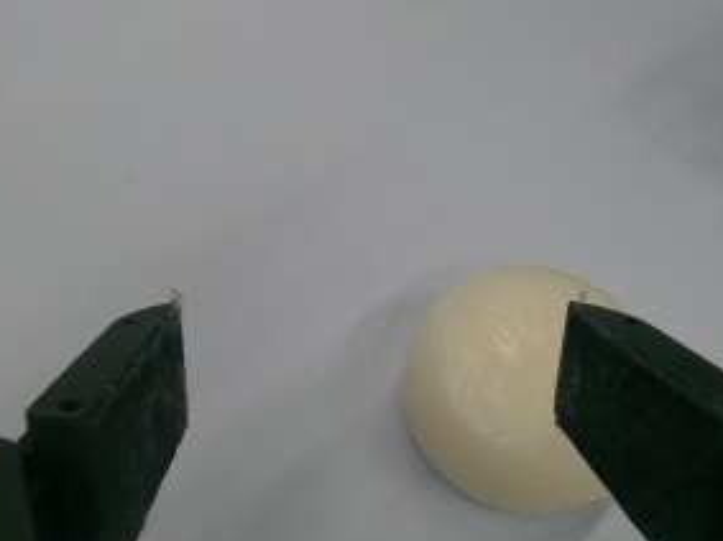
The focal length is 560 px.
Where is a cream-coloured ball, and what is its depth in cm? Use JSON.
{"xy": [481, 371], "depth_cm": 13.7}
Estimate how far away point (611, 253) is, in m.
0.206
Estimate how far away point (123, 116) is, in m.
0.245
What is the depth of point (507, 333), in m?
0.143
